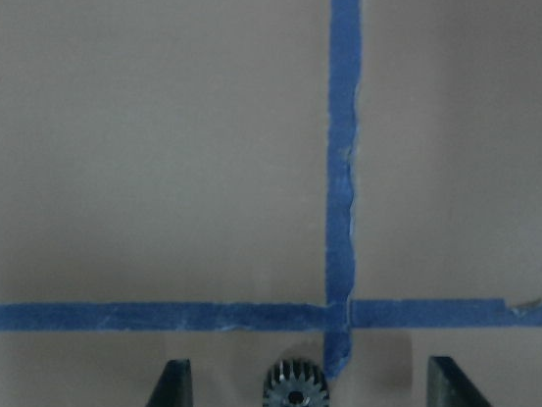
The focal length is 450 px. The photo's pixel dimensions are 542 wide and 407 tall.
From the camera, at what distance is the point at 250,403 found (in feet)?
0.514

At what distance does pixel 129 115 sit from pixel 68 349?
0.083 metres

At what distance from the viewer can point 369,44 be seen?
0.141m

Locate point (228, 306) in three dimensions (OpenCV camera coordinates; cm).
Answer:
(-1.4, 3.5, 15.2)

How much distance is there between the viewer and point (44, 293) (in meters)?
0.153

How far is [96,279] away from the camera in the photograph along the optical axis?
0.499ft

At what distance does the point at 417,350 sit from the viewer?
15.3cm

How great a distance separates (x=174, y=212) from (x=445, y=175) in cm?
8.8

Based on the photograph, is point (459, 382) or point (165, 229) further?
point (165, 229)

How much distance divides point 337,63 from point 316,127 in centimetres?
2.1

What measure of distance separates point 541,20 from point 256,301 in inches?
4.94

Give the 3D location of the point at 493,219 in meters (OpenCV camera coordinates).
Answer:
(0.072, 0.005, 0.147)

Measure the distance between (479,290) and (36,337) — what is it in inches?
5.93

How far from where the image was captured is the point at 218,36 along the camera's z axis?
141 mm

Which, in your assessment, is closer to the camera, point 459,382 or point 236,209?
point 459,382

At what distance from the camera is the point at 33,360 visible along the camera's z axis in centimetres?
15.6

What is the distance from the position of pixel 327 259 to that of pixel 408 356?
4.4 centimetres

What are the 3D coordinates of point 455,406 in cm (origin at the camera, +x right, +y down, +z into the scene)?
(5.0, 5.6, 12.3)

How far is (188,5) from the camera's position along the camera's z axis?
5.52 inches

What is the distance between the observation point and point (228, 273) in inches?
5.94
